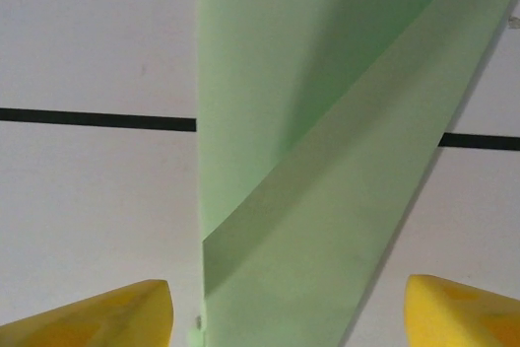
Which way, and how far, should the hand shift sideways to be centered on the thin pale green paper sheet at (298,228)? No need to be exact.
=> 4 mm right
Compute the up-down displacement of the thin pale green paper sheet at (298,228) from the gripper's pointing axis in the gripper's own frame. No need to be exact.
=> 6 mm up
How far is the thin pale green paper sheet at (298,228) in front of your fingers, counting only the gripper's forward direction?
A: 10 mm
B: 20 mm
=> B
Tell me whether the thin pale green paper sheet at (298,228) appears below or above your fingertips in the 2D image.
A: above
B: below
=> A
